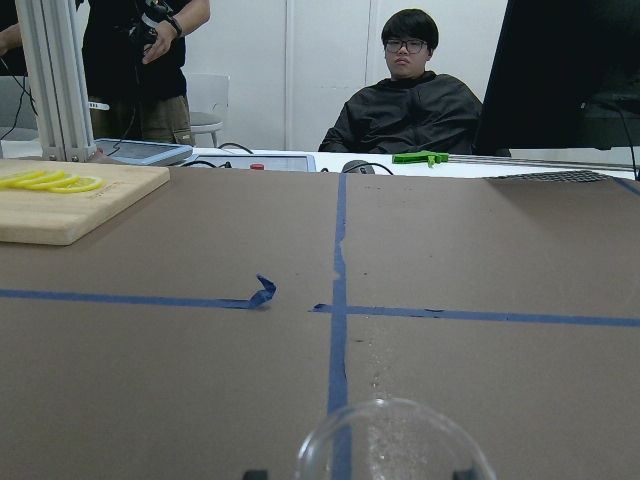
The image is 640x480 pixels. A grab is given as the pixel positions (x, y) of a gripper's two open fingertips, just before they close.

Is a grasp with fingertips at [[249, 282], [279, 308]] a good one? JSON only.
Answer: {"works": true}

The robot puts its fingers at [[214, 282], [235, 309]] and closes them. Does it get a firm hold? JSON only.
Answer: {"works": false, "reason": "misses"}

